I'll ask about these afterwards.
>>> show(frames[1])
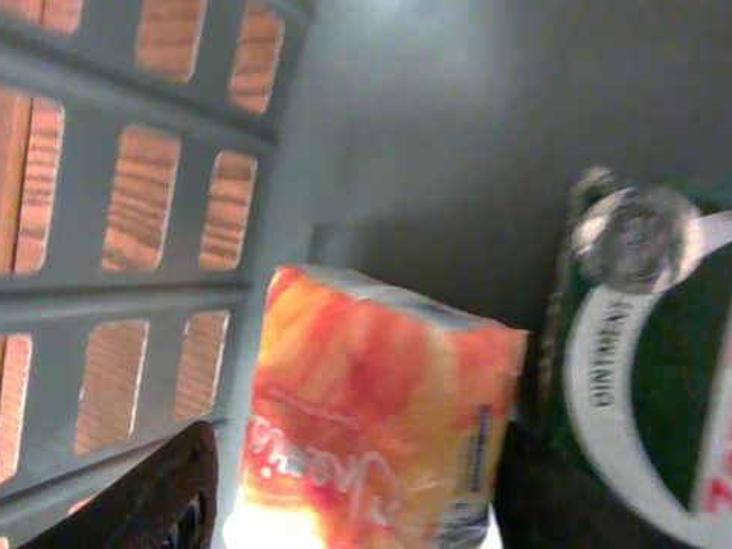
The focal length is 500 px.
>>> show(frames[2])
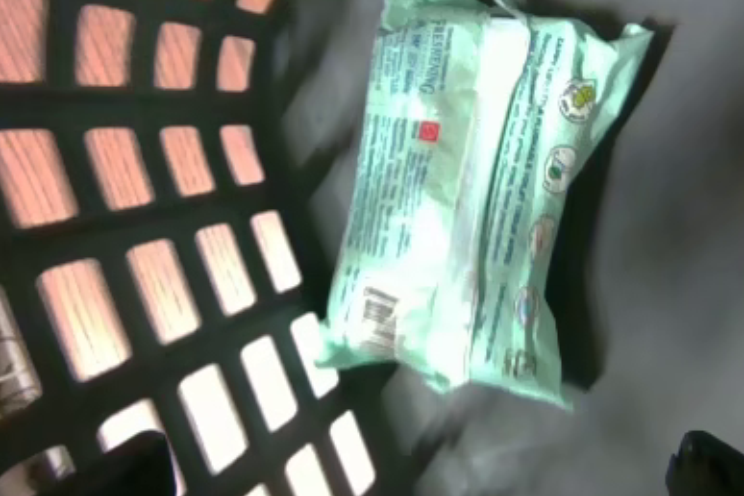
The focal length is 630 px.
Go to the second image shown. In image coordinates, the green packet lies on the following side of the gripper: right.
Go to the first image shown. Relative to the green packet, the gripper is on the left.
